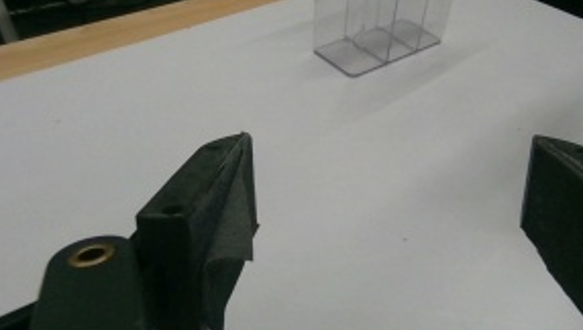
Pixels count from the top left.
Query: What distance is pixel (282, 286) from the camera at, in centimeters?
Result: 24.0 cm
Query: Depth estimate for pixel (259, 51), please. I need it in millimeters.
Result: 415 mm
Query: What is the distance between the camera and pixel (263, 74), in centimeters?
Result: 38.6 cm
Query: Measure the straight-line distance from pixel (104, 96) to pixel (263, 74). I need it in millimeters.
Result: 125 mm
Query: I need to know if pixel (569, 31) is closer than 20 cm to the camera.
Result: no
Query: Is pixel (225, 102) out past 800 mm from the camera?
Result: no
